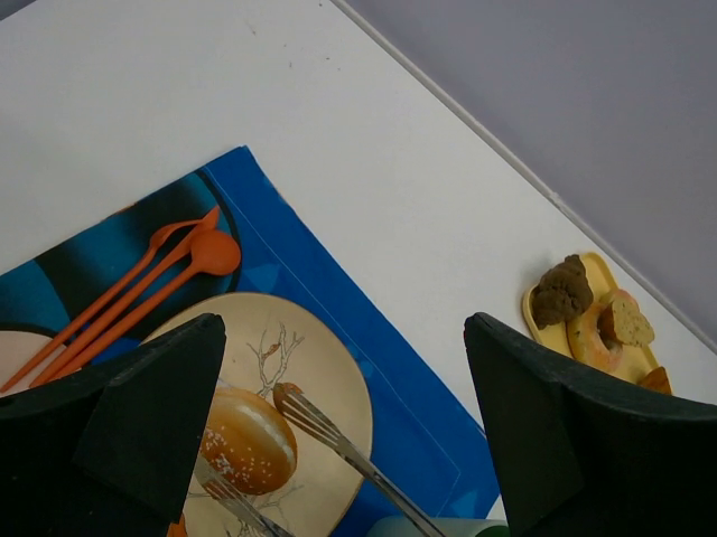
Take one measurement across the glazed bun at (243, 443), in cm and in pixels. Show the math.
Real size ≈ 5.2 cm
Edge pixels: (219, 472), (275, 409)
Apparent size = √((275 − 219)² + (472 − 409)²) = 84 px
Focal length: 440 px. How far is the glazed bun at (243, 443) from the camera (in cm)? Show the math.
Depth = focal length × real size / apparent size = 440 × 5.2 / 84 = 27.2 cm
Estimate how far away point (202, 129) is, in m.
0.395
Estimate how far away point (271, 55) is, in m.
0.466
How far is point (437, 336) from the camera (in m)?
0.457
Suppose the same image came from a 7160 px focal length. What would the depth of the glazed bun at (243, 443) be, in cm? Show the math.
Depth = focal length × real size / apparent size = 7160 × 5.2 / 84 = 443.2 cm
